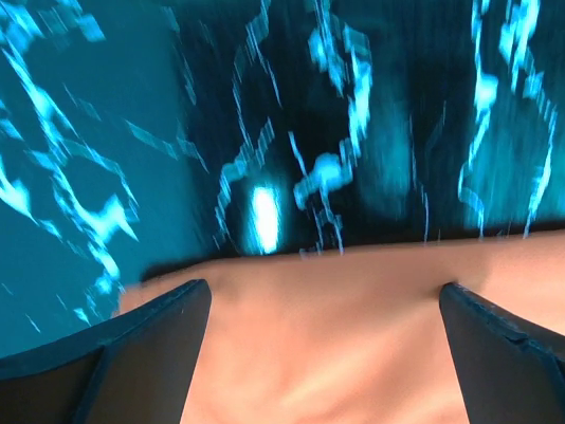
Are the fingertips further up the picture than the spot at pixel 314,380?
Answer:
Yes.
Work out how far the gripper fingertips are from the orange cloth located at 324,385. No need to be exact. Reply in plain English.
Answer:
The Euclidean distance from the gripper fingertips to the orange cloth located at 324,385 is 5 centimeters.
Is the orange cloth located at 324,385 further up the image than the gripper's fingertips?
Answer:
No.
